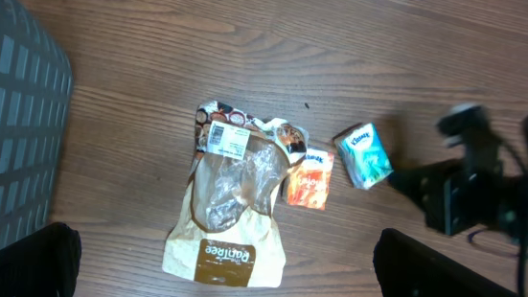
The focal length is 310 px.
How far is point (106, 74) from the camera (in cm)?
39.4
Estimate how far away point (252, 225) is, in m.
0.376
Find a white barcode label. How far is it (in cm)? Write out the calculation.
Pixel: (228, 136)
Endpoints: (209, 135), (245, 145)
Apparent size = √((245 − 209)² + (145 − 135)²) = 37 px
True size ≈ 4.6 cm
Distance = focal length × true size ÷ apparent size = 310 × 4.6 ÷ 37 = 38.5 cm
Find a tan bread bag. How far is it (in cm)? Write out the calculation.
Pixel: (224, 249)
Endpoints: (218, 284), (256, 119)
Apparent size = √((256 − 218)² + (284 − 119)²) = 169 px
True size ≈ 20.9 cm
Distance = focal length × true size ÷ apparent size = 310 × 20.9 ÷ 169 = 38.3 cm
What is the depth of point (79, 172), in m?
0.390
